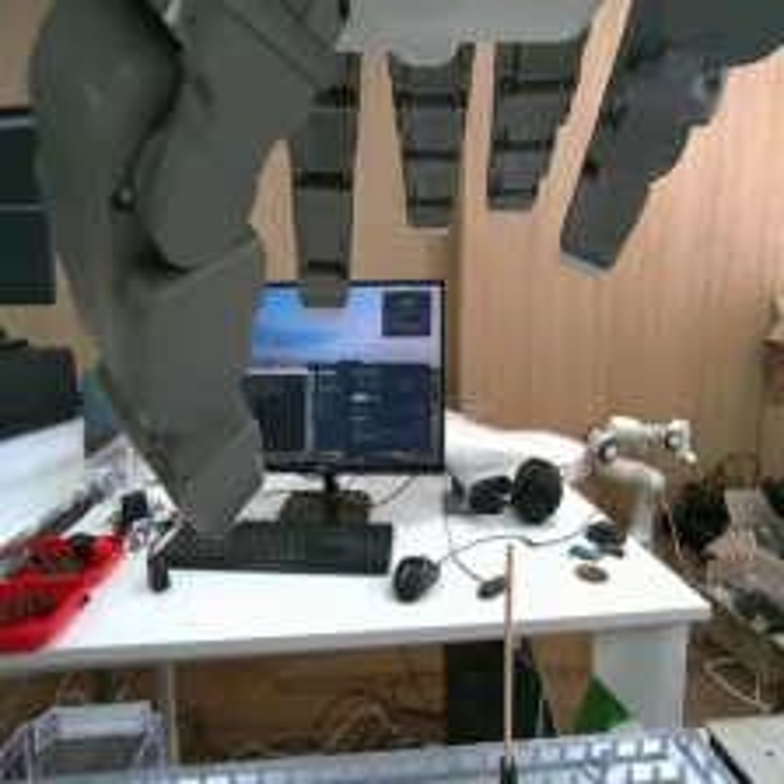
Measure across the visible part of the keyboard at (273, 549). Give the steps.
Actual size ≈ 43.0 cm
Edge pixels: (166, 549), (390, 549)
Size in pixels = 390 - 166 = 224 px
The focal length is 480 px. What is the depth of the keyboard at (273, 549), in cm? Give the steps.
Distance = focal length × actual size / size in pixels = 480 × 43.0 / 224 = 92.1 cm
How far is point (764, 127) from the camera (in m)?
2.842
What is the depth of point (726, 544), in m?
2.262
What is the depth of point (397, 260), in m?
2.799
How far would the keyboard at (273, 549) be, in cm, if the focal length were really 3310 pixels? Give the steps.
Distance = focal length × actual size / size in pixels = 3310 × 43.0 / 224 = 635.4 cm
